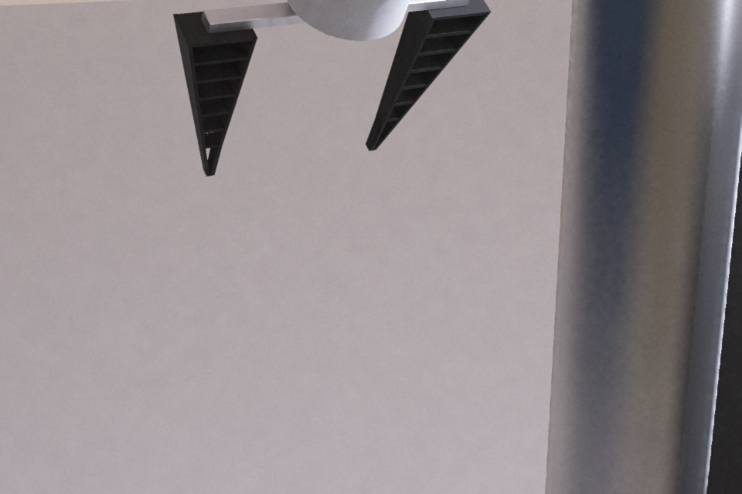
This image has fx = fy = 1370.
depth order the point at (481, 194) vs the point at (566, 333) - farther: The point at (481, 194).
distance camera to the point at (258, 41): 4.6 m.
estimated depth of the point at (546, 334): 3.0 m.
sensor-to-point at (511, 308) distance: 3.1 m.
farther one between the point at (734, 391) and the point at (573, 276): The point at (734, 391).
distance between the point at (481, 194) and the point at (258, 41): 1.3 m.
